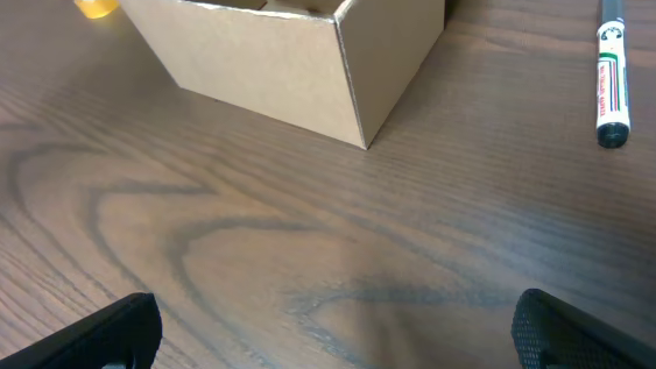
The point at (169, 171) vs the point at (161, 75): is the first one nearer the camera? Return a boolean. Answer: True
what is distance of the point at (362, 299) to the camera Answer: About 20 cm.
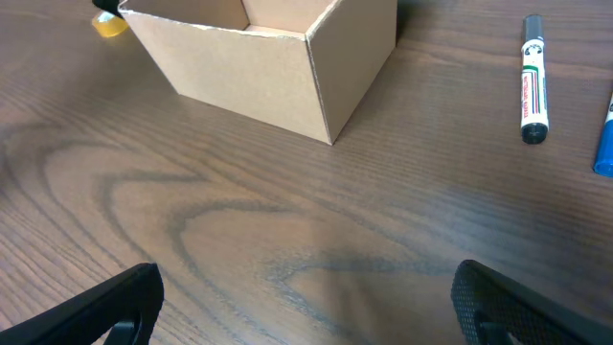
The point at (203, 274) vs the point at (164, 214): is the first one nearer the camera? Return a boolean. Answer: True
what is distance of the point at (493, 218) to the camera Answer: About 19 cm.
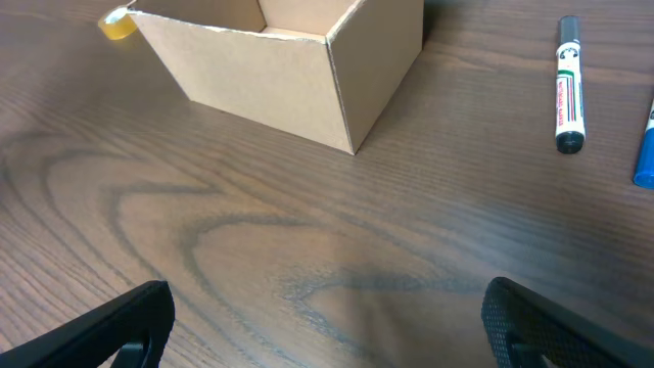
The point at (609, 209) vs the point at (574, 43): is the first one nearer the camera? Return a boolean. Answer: True
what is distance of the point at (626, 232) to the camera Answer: About 18 cm.
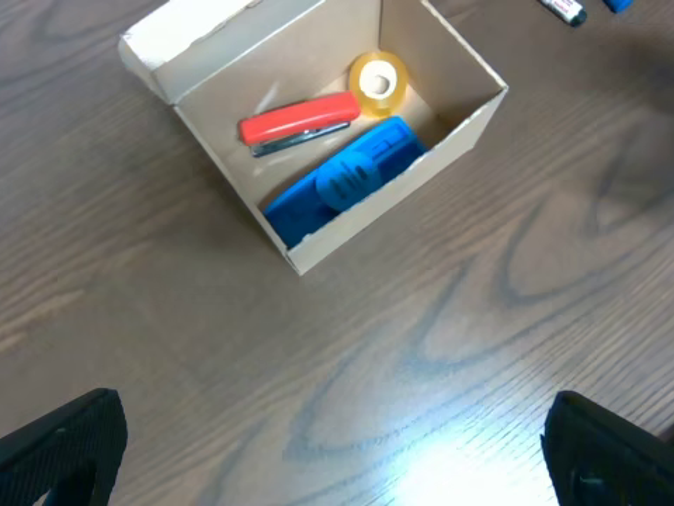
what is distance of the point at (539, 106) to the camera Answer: About 41 cm.
